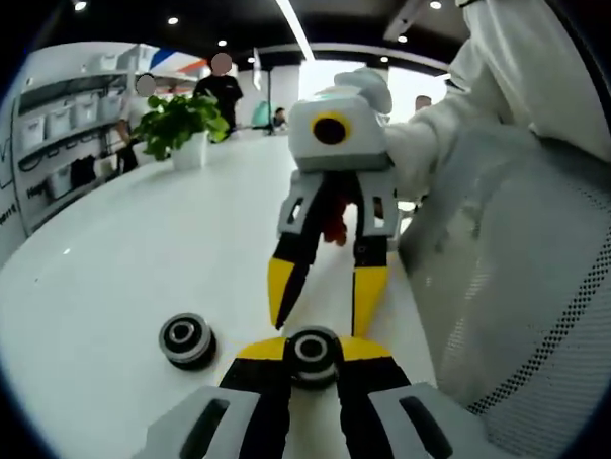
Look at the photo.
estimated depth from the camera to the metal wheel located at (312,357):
11.2 centimetres
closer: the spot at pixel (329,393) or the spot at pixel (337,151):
the spot at pixel (329,393)
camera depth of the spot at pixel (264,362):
7.9 centimetres
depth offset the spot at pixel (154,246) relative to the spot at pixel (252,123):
-158.1 centimetres
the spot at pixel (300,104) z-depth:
13.2 centimetres
